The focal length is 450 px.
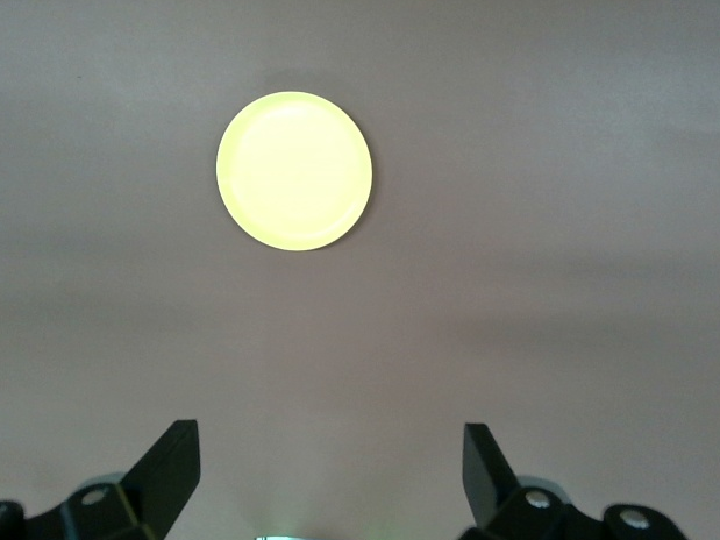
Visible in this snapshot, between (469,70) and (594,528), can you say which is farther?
(469,70)

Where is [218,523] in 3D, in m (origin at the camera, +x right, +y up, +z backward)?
(-0.215, -0.384, -0.680)

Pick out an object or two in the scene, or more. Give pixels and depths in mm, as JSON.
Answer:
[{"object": "yellow plate", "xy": [296, 172], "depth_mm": 546}]

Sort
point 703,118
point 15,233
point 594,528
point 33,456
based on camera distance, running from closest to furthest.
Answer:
point 594,528 < point 703,118 < point 15,233 < point 33,456

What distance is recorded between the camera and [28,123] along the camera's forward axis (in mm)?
551

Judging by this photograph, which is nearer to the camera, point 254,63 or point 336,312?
point 254,63

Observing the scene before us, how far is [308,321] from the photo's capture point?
0.595m

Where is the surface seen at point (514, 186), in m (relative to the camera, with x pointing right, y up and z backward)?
(0.187, 0.100, -0.540)

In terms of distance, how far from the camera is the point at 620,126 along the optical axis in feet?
1.699

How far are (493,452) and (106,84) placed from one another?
1.960 ft

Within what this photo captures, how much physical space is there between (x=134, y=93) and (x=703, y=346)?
2.565 ft

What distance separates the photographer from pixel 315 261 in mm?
575

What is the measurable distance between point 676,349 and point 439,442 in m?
0.337

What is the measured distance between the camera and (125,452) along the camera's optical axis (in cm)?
65.7

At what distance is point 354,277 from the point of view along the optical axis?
0.578 meters

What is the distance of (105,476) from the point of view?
0.669 metres

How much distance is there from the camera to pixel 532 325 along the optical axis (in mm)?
580

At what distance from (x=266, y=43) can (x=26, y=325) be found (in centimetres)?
49.5
